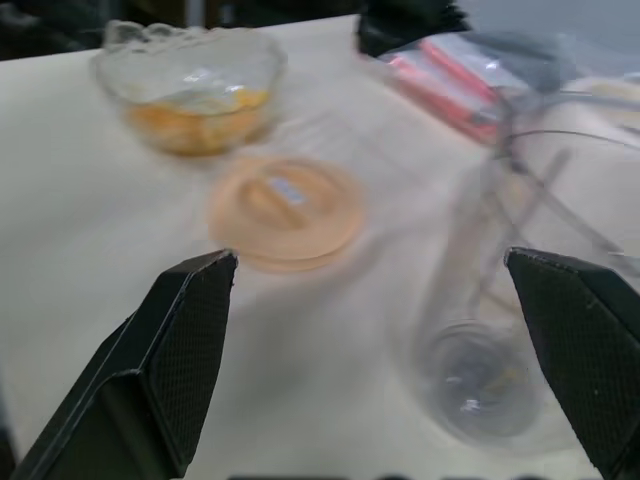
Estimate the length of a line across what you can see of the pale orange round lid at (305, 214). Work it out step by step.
Actual span ~ 12.7 cm
Opposite edges: (210, 209), (363, 218)
Span in pixels = sqrt((363 - 210)**2 + (218 - 209)**2) = 153 px
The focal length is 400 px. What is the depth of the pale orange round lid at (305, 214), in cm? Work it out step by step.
Depth = focal length * actual span / span in pixels = 400 * 12.7 / 153 = 33.2 cm
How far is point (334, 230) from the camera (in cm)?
32.3
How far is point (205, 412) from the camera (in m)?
0.08
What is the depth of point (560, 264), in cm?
8.1
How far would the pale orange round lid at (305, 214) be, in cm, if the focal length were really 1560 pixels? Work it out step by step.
Depth = focal length * actual span / span in pixels = 1560 * 12.7 / 153 = 129.5 cm
